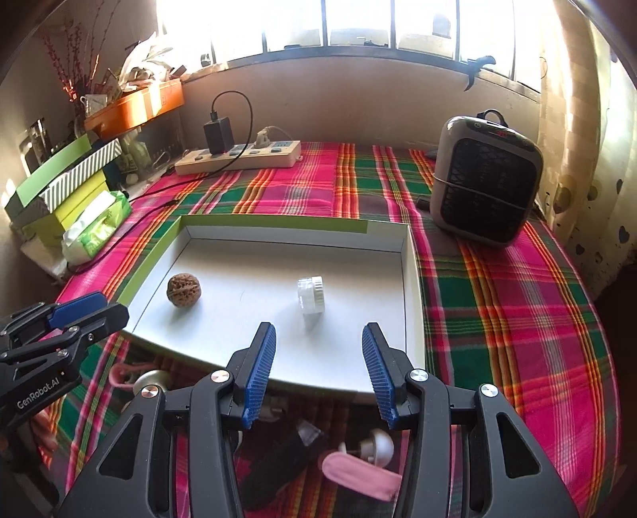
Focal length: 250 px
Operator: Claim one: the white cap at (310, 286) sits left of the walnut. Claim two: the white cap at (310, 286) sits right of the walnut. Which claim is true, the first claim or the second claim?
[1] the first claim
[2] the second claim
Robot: 2
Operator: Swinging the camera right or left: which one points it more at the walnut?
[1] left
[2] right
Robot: 1
